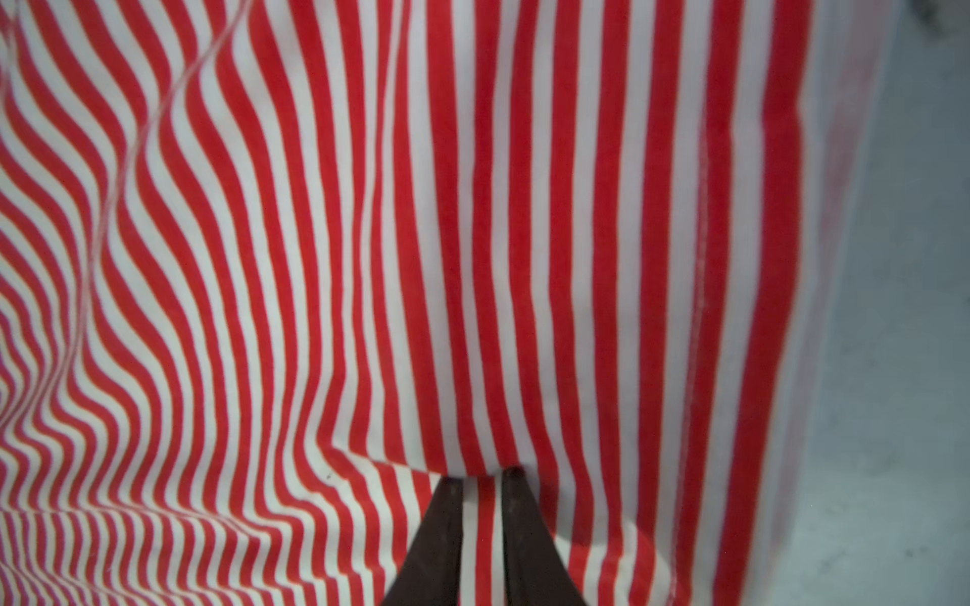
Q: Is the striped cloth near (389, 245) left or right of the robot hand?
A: Hmm, left.
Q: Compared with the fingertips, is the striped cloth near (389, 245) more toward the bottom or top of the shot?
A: The striped cloth near (389, 245) is nearer the top of the shot than the fingertips.
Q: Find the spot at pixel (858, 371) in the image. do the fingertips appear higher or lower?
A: The fingertips are lower in the image.
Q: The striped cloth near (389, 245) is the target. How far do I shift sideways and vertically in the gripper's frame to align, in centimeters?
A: Shift 2.3cm left and 6.0cm up.
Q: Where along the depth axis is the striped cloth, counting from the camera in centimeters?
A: 8.6cm or so.
